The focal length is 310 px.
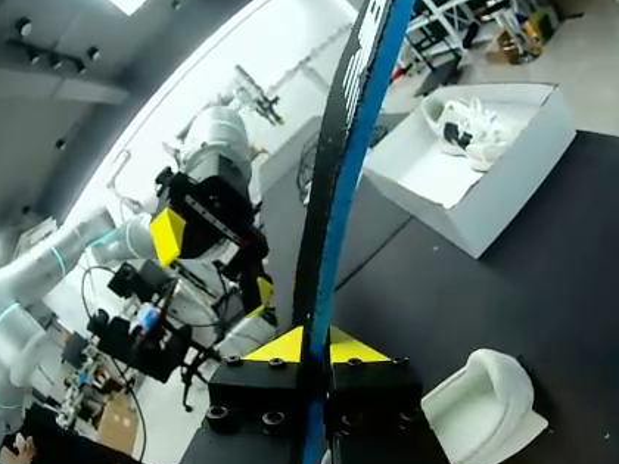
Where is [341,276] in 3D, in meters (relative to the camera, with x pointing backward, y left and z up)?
(-0.640, -0.065, -0.091)

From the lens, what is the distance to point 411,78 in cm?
418.8

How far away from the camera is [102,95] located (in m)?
3.13

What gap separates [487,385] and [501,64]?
3350 mm

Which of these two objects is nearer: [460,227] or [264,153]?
[460,227]

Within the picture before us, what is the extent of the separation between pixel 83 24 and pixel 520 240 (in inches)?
154.79

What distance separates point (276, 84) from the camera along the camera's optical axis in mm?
3799

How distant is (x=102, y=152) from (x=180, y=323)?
126.88 inches

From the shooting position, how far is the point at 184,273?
2114mm

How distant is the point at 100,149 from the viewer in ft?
12.90

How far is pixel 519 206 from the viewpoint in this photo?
37.9 centimetres

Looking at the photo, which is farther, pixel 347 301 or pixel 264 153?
pixel 264 153

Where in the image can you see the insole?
[352, 121]

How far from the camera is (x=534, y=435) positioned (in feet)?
0.60

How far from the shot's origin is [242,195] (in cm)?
32.9

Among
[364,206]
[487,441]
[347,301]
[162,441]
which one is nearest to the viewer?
[487,441]

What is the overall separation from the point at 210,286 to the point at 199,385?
1052 millimetres

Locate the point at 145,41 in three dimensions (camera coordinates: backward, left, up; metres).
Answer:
(-3.485, 2.440, 2.743)
